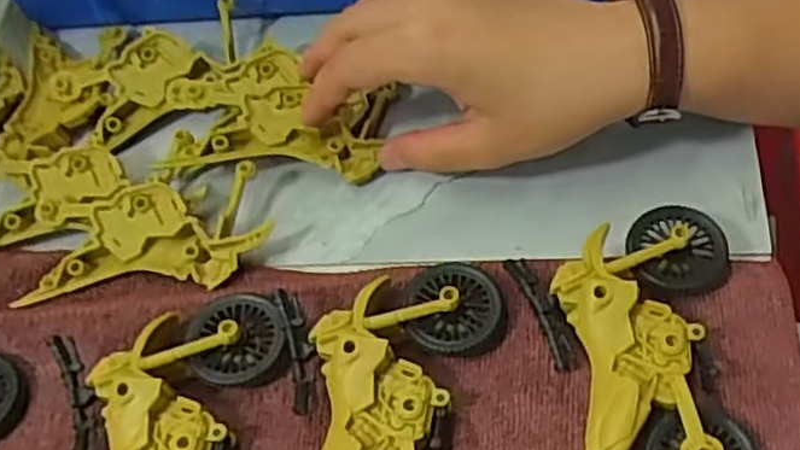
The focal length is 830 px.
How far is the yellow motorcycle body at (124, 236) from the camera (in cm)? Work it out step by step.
Opposite edges: (12, 306), (268, 225)
Actual span ≈ 10.8 cm
Span in pixels = sqrt((268 - 12)^2 + (306 - 225)^2) = 269 px
Depth = focal length * actual span / span in pixels = 830 * 10.8 / 269 = 33.3 cm
